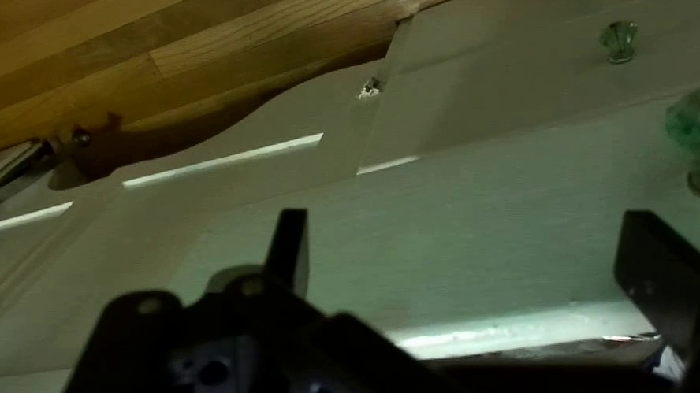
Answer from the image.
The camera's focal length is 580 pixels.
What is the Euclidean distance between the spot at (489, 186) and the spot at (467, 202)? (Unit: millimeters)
Just about 22 mm.

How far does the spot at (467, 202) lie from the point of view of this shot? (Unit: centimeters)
41.4 cm from the camera.

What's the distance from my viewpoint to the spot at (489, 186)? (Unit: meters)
That's 0.421 m.

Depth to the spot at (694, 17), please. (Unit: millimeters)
The spot at (694, 17) sits about 495 mm away.

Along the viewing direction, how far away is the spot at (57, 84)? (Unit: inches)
The depth is 44.6 in.

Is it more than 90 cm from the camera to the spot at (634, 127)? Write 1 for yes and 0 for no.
0

